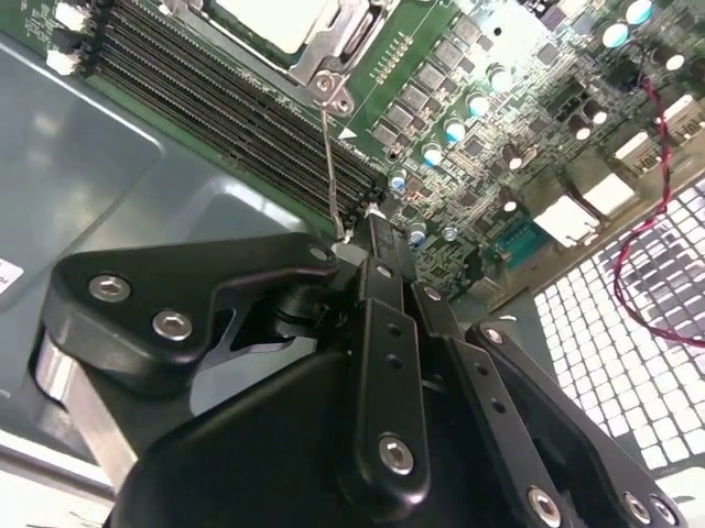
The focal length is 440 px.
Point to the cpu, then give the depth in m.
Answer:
(270,18), 0.168 m

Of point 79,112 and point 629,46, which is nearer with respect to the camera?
point 629,46

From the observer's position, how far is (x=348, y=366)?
0.273 feet

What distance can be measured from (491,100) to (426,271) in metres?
0.099

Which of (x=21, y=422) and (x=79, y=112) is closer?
(x=21, y=422)

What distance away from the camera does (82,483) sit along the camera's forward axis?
111 mm

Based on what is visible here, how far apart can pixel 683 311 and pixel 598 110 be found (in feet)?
0.276

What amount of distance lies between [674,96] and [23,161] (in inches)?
9.75

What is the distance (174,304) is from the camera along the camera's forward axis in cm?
7.4

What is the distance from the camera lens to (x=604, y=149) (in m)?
0.184

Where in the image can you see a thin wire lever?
(329, 154)

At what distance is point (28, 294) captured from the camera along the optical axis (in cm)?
13.2

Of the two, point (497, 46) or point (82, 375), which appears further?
point (497, 46)

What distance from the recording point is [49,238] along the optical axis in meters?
0.148

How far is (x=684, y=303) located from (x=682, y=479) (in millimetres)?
54

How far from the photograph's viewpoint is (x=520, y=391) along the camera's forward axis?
10.2 centimetres

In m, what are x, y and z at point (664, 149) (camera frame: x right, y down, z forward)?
(0.113, -0.041, 0.155)

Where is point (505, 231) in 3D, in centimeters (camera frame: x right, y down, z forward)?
(8.0, -1.6, 22.6)

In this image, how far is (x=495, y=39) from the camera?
0.561 ft
